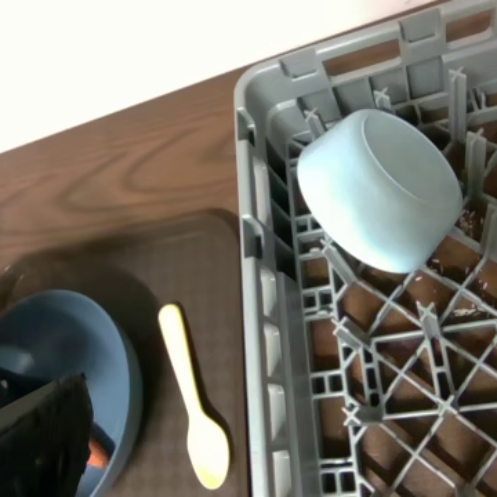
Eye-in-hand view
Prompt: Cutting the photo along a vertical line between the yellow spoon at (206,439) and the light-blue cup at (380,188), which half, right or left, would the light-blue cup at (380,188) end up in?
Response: right

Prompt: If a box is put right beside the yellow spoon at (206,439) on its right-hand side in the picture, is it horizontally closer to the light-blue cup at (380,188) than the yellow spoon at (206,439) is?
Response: yes

